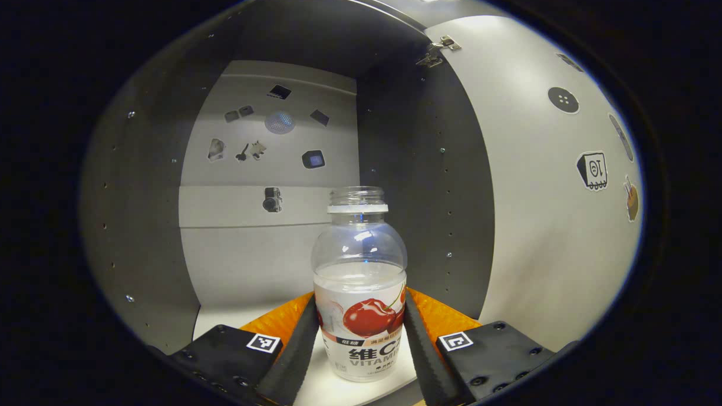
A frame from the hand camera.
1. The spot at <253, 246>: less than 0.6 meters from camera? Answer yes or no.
yes
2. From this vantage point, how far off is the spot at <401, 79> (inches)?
The depth of the spot at <401, 79> is 11.3 inches.
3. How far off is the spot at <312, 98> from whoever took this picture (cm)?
The spot at <312, 98> lies at roughly 35.4 centimeters from the camera.
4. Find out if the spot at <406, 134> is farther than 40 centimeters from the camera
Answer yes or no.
no
